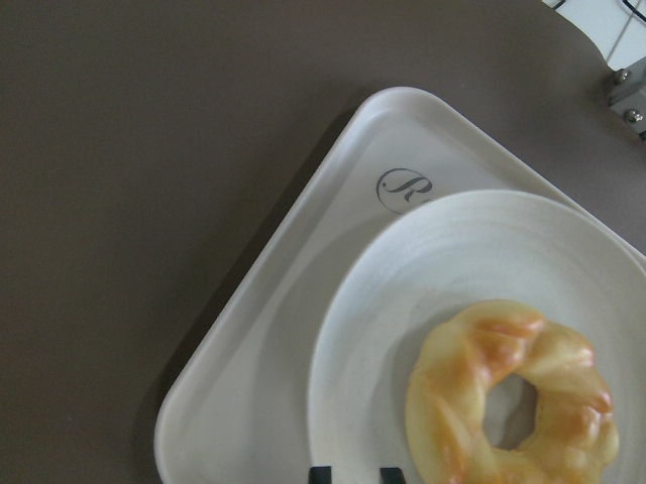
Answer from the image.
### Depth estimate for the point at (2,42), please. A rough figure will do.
0.20 m

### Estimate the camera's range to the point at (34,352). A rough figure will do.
0.19 m

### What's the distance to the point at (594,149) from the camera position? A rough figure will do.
0.29 m

